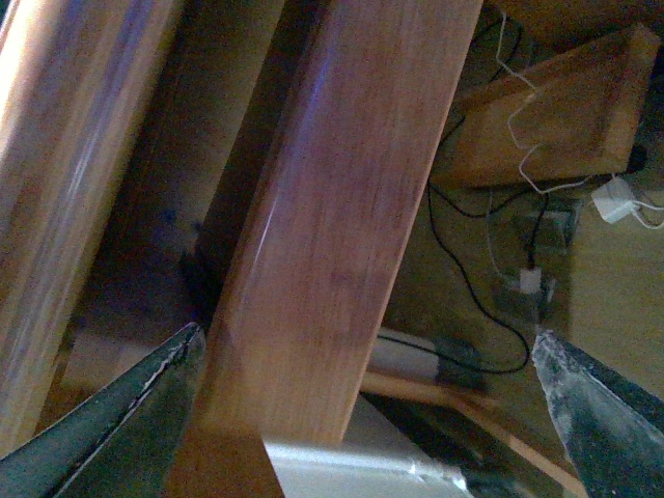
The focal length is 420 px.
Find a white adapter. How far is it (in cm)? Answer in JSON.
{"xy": [614, 199], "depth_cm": 72.9}
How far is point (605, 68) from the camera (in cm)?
75.2
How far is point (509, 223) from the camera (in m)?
0.944
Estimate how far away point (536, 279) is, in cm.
81.2
